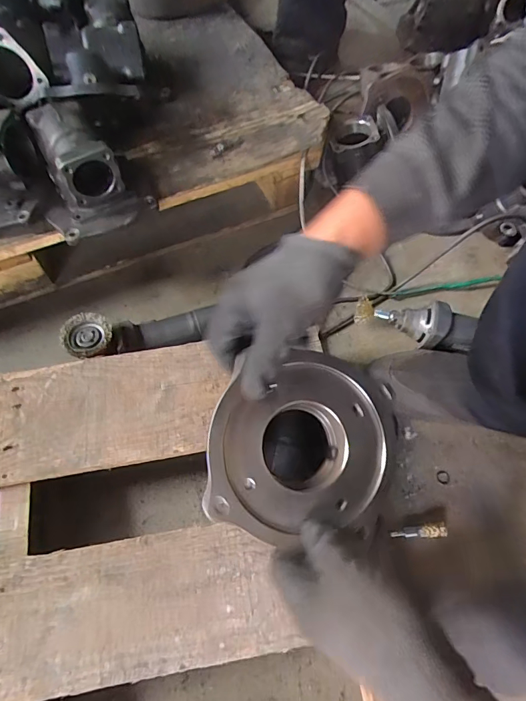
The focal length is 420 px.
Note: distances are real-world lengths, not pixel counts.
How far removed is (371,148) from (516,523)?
0.589 m

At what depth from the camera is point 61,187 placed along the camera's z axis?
562mm

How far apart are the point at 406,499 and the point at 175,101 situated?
745 millimetres

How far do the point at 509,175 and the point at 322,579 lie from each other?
1.087ft

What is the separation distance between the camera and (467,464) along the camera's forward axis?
0.581 m

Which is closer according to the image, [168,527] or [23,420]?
[23,420]

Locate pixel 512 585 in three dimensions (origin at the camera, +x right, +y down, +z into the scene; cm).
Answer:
(29.0, 27.3, 48.3)

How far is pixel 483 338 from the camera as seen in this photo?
0.400 metres

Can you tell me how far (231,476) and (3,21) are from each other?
72.8 centimetres

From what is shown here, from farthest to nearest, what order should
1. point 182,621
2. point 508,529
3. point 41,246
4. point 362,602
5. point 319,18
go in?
point 319,18
point 41,246
point 508,529
point 182,621
point 362,602

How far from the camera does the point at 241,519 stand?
319 mm

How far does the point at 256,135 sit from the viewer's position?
0.675m

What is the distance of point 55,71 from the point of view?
584mm

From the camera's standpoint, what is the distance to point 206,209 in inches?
29.70

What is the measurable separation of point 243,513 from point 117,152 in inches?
23.03

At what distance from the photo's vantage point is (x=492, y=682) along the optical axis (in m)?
0.440

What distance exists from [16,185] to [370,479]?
570 mm

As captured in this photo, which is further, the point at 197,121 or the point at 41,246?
the point at 197,121

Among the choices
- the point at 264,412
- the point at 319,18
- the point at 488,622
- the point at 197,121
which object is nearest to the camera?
the point at 264,412

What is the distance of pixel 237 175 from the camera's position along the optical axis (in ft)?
2.111

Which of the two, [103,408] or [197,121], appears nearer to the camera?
[103,408]

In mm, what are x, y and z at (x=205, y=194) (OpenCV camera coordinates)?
(-91, -245, 654)

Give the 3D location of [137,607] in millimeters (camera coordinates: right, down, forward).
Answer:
(-122, 251, 406)
